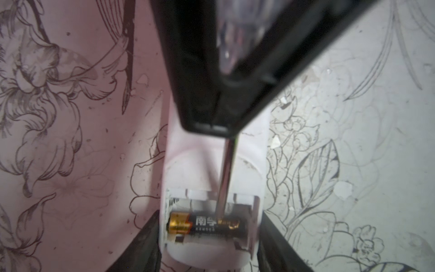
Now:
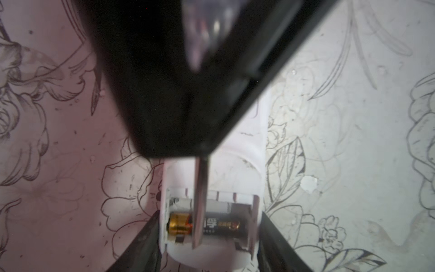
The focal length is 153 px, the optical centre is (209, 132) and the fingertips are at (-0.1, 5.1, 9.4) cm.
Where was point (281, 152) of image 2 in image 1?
[314, 155]
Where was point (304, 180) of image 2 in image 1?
[338, 185]
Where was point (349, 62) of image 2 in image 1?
[391, 61]
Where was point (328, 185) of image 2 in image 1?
[364, 192]
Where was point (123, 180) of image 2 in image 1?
[151, 179]
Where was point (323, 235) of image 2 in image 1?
[358, 245]
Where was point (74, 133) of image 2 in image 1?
[106, 132]
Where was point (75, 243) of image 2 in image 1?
[104, 239]
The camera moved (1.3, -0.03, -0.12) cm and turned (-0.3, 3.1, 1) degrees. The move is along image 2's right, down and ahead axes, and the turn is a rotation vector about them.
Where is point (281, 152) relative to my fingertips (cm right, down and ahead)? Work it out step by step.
Match in image 1: (314, 155)
Lens distortion: small
Corrected for the turn = (314, 155) rotated by (0.3, -3.1, -1) degrees = (303, 152)
Parallax in x = 303 - 281 = 22 px
Pixels from centre = 303 - 209 = 94 px
Depth = (focal length * move right - pixels from centre * move ahead) / parallax = (153 * 1.3 - 94 * (-0.12)) / 22 = (198.9 - (-11.28)) / 22 = 210.18 / 22 = 9.6 cm
Right of the camera ≈ 4.6 cm
Down from the camera ≈ 1.1 cm
Offset = (right, down, depth) - fingertips = (4.6, 1.1, 9.6) - (-0.1, 5.1, 9.4) = (4.7, -4.0, 0.2) cm
Would closing now pinch that exact spot? no
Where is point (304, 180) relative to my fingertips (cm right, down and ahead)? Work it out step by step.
Match in image 1: (338, 185)
Lens distortion: small
Corrected for the turn = (338, 185) rotated by (0.3, -3.1, -1) degrees = (325, 180)
Parallax in x = 325 - 304 = 21 px
Pixels from centre = 325 - 209 = 116 px
Depth = (focal length * move right - pixels from centre * move ahead) / parallax = (153 * 1.3 - 116 * (-0.12)) / 21 = (198.9 - (-13.92)) / 21 = 212.82 / 21 = 10.1 cm
Right of the camera ≈ 6.3 cm
Down from the camera ≈ 2.9 cm
Offset = (right, down, depth) - fingertips = (6.3, 2.9, 10.1) - (-0.1, 5.1, 9.4) = (6.4, -2.2, 0.7) cm
Would closing now pinch that exact spot? no
